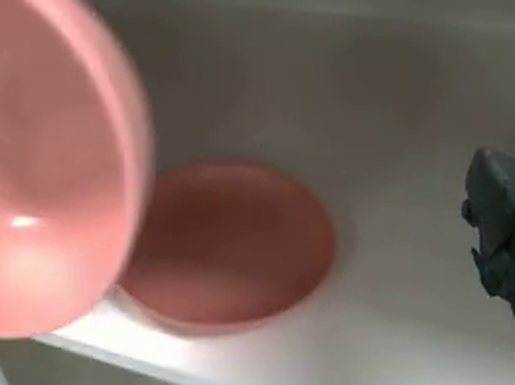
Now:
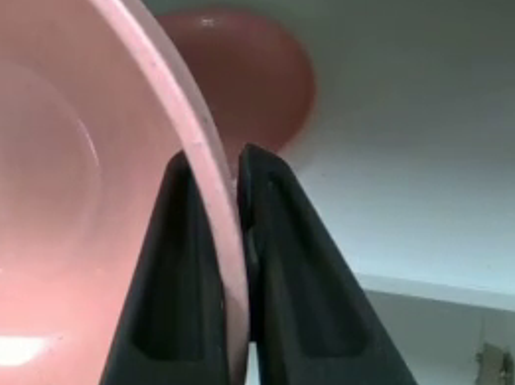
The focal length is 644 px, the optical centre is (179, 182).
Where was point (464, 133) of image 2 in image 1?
[463, 310]
